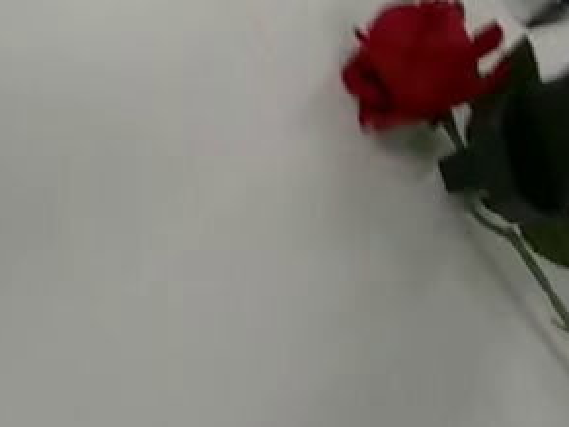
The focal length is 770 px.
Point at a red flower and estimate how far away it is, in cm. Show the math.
Position in the image: (427, 59)
Edge pixels: (344, 72), (494, 49)
Size in pixels = √((494 - 344)² + (72 - 49)²) = 152 px
Real size ≈ 8.3 cm
Depth = focal length · real size / size in pixels = 770 · 8.3 / 152 = 42.0 cm
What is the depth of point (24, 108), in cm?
35.2
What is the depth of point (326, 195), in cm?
40.6
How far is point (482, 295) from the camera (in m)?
0.423
